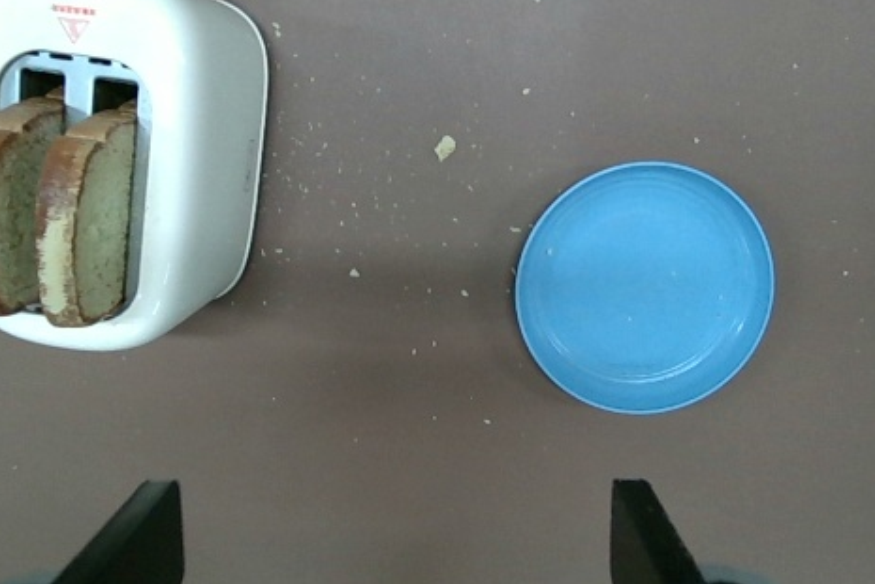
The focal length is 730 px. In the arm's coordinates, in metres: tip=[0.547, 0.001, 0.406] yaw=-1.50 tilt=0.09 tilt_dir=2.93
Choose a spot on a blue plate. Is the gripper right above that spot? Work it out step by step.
Blue plate: pixel (646, 268)
Spot straight below the gripper: (444, 207)
Gap right in the image ≈ 0.157 m
Gap up in the image ≈ -0.051 m
Image right, in the arm's axes = (cos(yaw), sin(yaw)) = (cos(-1.50), sin(-1.50)) = (0.071, -0.997)
Image up, in the arm's axes = (-sin(yaw), cos(yaw)) = (0.997, 0.071)
Move = gap right × image right + gap up × image up = 0.157 × (0.071, -0.997) + (-0.051) × (0.997, 0.071) = (-0.040, -0.160) m
Target = tip + move = (0.547, 0.001) + (-0.040, -0.160) = (0.507, -0.159) m
Distance to move = √((-0.040)² + (-0.160)²) = 0.165 m
Lined up (within 0.02 m)? 0.165 ≥ 0.02, so no
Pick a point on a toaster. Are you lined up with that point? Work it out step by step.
Toaster: pixel (113, 36)
Spot straight below the gripper: (444, 207)
Gap right in the image ≈ -0.174 m
Gap up in the image ≈ 0.122 m
Image right, in the arm's axes = (cos(yaw), sin(yaw)) = (cos(-1.50), sin(-1.50)) = (0.071, -0.997)
Image up, in the arm's axes = (-sin(yaw), cos(yaw)) = (0.997, 0.071)
Move = gap right × image right + gap up × image up = -0.174 × (0.071, -0.997) + 0.122 × (0.997, 0.071) = (0.109, 0.182) m
Target = tip + move = (0.547, 0.001) + (0.109, 0.182) = (0.656, 0.183) m
Distance to move = √(0.109² + 0.182²) = 0.212 m
Lined up (within 0.02 m)? 0.212 ≥ 0.02, so no
